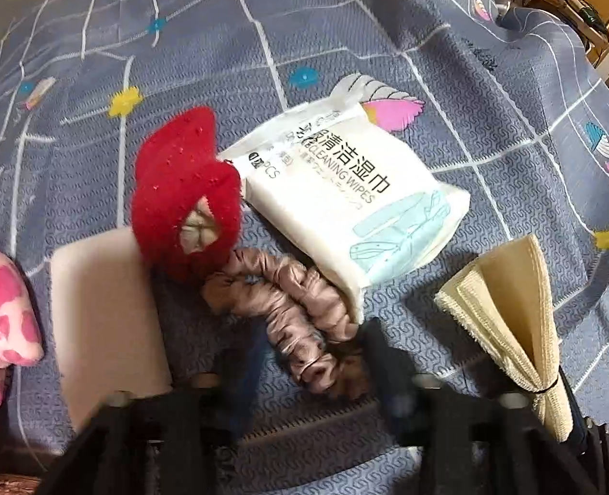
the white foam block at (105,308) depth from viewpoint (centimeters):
11
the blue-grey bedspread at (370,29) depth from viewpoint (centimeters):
19
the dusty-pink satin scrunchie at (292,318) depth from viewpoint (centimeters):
11
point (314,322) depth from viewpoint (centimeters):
11
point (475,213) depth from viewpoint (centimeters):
15
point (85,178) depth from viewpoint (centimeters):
14
